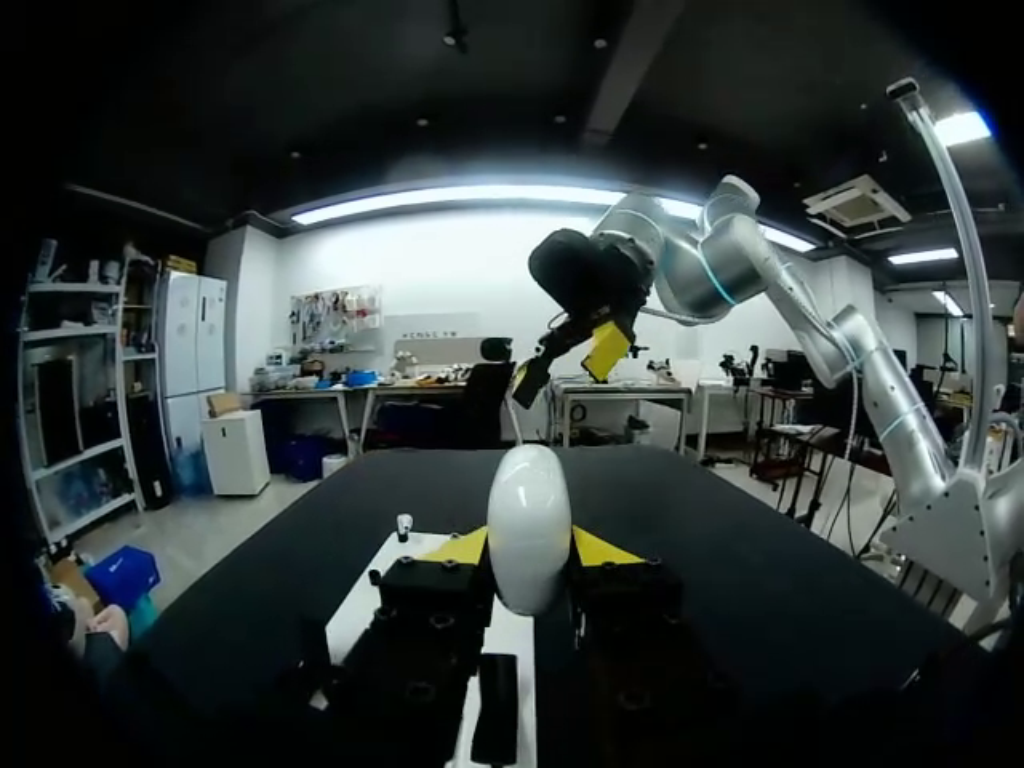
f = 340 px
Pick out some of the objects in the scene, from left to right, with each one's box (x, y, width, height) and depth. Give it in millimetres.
- tool pegboard: [288, 285, 94, 67], 2923 mm
- white board: [326, 531, 212, 237], 205 mm
- blue plastic bin: [346, 370, 32, 17], 2618 mm
- black office chair: [445, 338, 70, 112], 2150 mm

